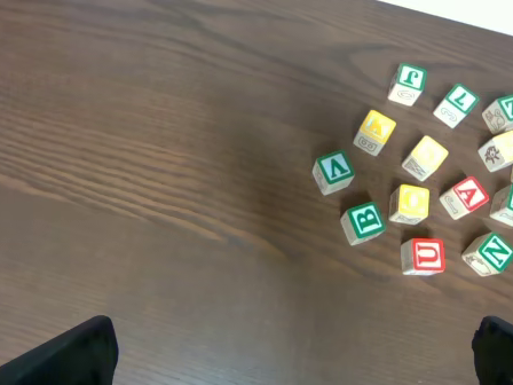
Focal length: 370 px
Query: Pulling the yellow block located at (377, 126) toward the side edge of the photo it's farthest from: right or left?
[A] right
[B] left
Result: B
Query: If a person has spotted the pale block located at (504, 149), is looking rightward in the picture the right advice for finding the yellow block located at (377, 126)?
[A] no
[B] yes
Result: A
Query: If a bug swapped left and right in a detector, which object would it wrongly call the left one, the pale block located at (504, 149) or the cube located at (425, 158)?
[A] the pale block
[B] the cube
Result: A
